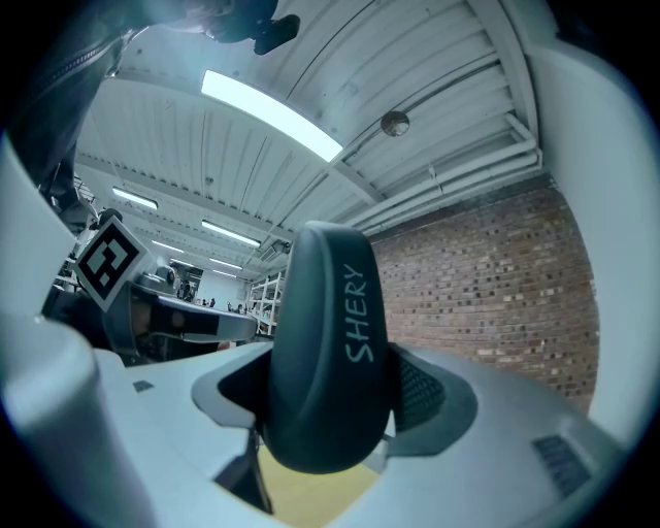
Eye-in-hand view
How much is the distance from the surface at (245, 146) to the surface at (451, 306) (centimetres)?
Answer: Around 259.3cm.
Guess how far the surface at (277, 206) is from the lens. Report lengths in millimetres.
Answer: Somewhere near 2338mm.
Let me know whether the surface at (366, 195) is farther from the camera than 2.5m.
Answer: nope
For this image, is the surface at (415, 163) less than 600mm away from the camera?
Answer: nope
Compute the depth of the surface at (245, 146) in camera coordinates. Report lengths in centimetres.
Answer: Looks like 132.6cm.
